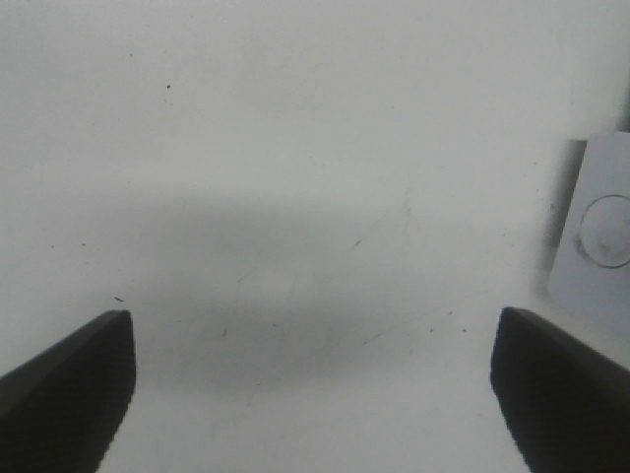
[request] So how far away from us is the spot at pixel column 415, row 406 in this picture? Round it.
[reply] The spot at pixel column 415, row 406 sits 30 centimetres from the camera.
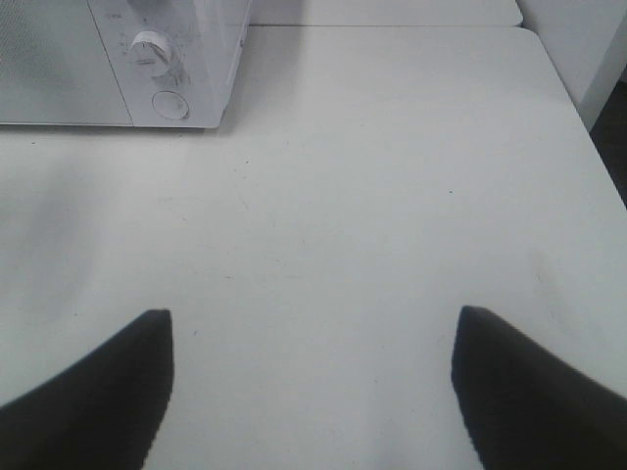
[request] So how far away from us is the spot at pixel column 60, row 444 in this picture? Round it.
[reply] The spot at pixel column 60, row 444 sits 7 centimetres from the camera.
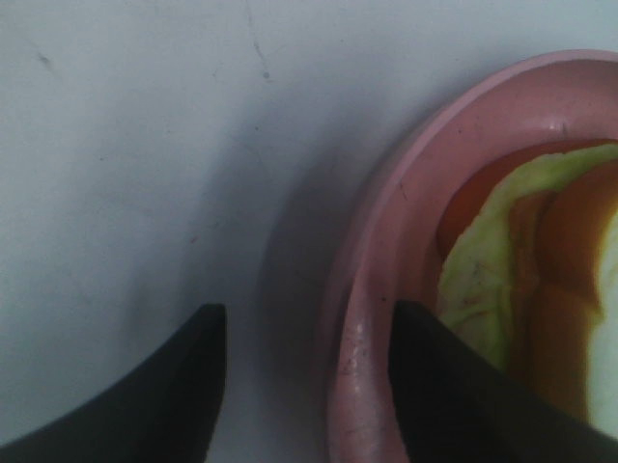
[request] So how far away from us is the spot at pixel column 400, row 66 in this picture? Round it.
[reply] The spot at pixel column 400, row 66 sits 17 centimetres from the camera.
